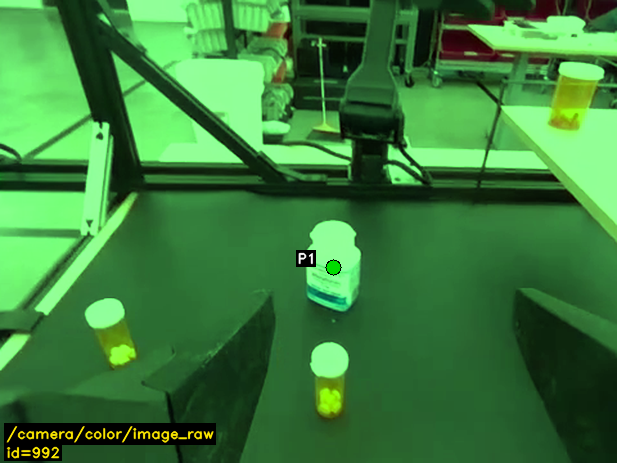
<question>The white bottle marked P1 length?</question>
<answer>I'd say 3.7 in.</answer>
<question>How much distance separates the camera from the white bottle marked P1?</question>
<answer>About 15.9 in.</answer>
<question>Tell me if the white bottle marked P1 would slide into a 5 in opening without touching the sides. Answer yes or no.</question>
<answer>yes</answer>
